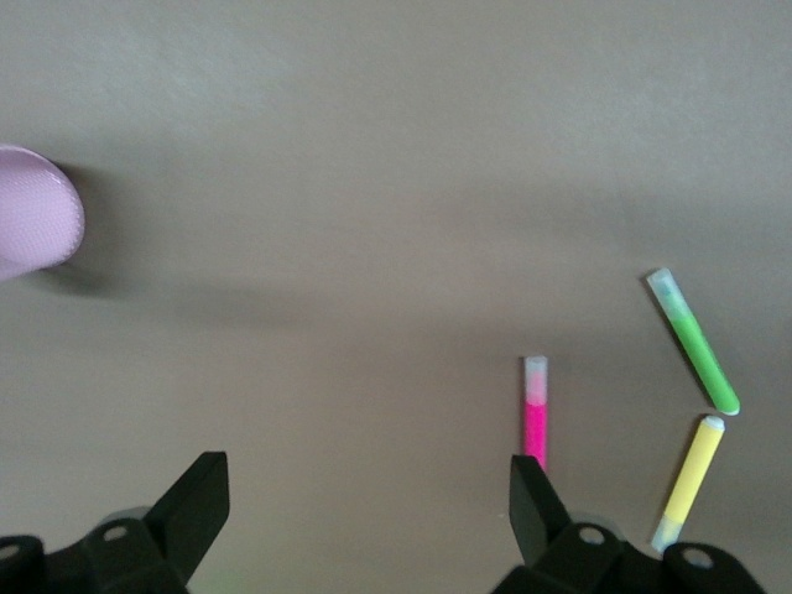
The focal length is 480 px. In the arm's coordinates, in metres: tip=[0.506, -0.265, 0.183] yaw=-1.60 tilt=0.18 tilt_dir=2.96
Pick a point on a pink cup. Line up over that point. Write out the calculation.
Pink cup: pixel (42, 219)
Where the gripper would land: (392, 317)
Gap right in the image ≈ -0.227 m
Gap up in the image ≈ 0.076 m
Image right, in the arm's axes = (cos(yaw), sin(yaw)) = (cos(-1.60), sin(-1.60)) = (-0.029, -1.000)
Image up, in the arm's axes = (-sin(yaw), cos(yaw)) = (1.000, -0.029)
Move = gap right · image right + gap up · image up = -0.227 · (-0.029, -1.000) + 0.076 · (1.000, -0.029) = (0.083, 0.225) m
Goal = tip + move = (0.506, -0.265) + (0.083, 0.225) = (0.589, -0.040) m
Length of the move = √(0.083² + 0.225²) = 0.240 m
Lined up before moving (within 0.02 m)? 0.240 ≥ 0.02, so no
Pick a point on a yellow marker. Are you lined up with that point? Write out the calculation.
Yellow marker: pixel (710, 430)
Where the gripper would land: (392, 317)
Gap right in the image ≈ 0.245 m
Gap up in the image ≈ -0.096 m
Image right, in the arm's axes = (cos(yaw), sin(yaw)) = (cos(-1.60), sin(-1.60)) = (-0.029, -1.000)
Image up, in the arm's axes = (-sin(yaw), cos(yaw)) = (1.000, -0.029)
Move = gap right · image right + gap up · image up = 0.245 · (-0.029, -1.000) + (-0.096) · (1.000, -0.029) = (-0.103, -0.242) m
Goal = tip + move = (0.506, -0.265) + (-0.103, -0.242) = (0.403, -0.507) m
Length of the move = √((-0.103)² + (-0.242)²) = 0.263 m
Lined up (within 0.02 m)? 0.263 ≥ 0.02, so no
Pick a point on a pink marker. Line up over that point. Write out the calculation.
Pink marker: pixel (535, 421)
Where the gripper would land: (392, 317)
Gap right in the image ≈ 0.108 m
Gap up in the image ≈ -0.085 m
Image right, in the arm's axes = (cos(yaw), sin(yaw)) = (cos(-1.60), sin(-1.60)) = (-0.029, -1.000)
Image up, in the arm's axes = (-sin(yaw), cos(yaw)) = (1.000, -0.029)
Move = gap right · image right + gap up · image up = 0.108 · (-0.029, -1.000) + (-0.085) · (1.000, -0.029) = (-0.088, -0.106) m
Goal = tip + move = (0.506, -0.265) + (-0.088, -0.106) = (0.418, -0.371) m
Length of the move = √((-0.088)² + (-0.106)²) = 0.138 m
Lined up before moving (within 0.02 m)? 0.138 ≥ 0.02, so no
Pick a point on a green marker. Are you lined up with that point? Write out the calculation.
Green marker: pixel (661, 281)
Where the gripper would land: (392, 317)
Gap right in the image ≈ 0.187 m
Gap up in the image ≈ 0.025 m
Image right, in the arm's axes = (cos(yaw), sin(yaw)) = (cos(-1.60), sin(-1.60)) = (-0.029, -1.000)
Image up, in the arm's axes = (-sin(yaw), cos(yaw)) = (1.000, -0.029)
Move = gap right · image right + gap up · image up = 0.187 · (-0.029, -1.000) + 0.025 · (1.000, -0.029) = (0.020, -0.188) m
Goal = tip + move = (0.506, -0.265) + (0.020, -0.188) = (0.526, -0.453) m
Length of the move = √(0.020² + (-0.188)²) = 0.189 m
Lined up (within 0.02 m)? 0.189 ≥ 0.02, so no
